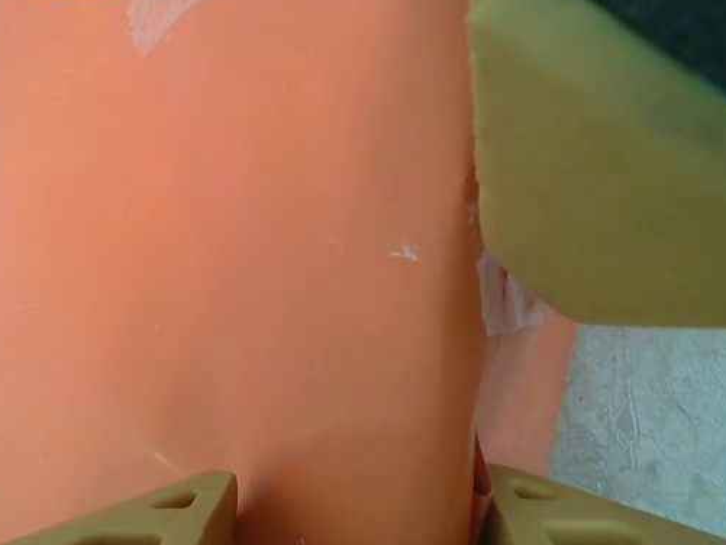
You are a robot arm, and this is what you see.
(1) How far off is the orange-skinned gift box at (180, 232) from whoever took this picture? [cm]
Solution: ~10.9 cm
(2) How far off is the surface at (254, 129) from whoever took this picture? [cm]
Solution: ~10.4 cm
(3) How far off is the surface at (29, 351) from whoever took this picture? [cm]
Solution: ~12.4 cm
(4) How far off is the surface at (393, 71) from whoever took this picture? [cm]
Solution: ~9.0 cm
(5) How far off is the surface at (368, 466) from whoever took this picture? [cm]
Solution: ~7.8 cm
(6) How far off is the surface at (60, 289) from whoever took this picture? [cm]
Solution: ~12.3 cm
